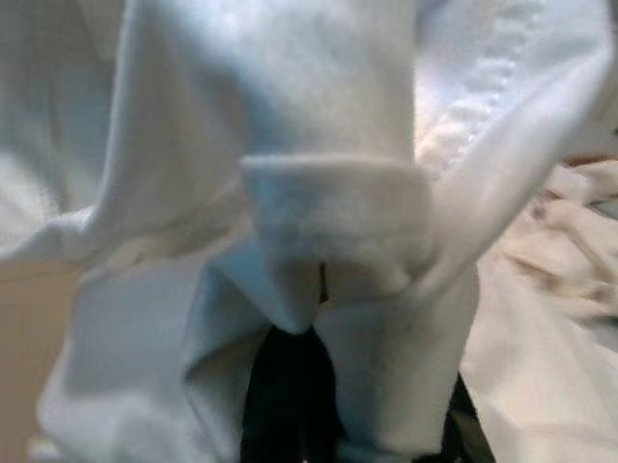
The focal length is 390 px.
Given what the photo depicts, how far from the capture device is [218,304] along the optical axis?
67 mm

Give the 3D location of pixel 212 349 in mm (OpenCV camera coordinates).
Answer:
(-16, 21, 68)

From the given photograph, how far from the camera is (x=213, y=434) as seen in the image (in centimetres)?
7.1

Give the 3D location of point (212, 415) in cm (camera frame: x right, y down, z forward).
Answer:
(-1.7, 3.4, 7.1)

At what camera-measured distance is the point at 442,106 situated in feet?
0.236

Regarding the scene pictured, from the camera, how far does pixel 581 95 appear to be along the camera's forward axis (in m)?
0.061

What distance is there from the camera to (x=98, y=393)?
10.7cm

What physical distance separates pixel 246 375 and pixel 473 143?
5.6 cm

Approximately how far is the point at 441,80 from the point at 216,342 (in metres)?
0.063

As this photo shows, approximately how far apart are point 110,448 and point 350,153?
0.100 meters

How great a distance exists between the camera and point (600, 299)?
349mm

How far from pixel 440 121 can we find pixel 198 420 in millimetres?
72

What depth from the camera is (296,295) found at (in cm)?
5.5

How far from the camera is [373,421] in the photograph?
0.055 m

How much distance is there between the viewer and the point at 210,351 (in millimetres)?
68

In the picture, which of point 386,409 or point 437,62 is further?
point 437,62

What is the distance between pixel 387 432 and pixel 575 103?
5.7 cm

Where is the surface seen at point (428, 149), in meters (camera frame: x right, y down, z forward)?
(0.021, -0.014, 0.069)
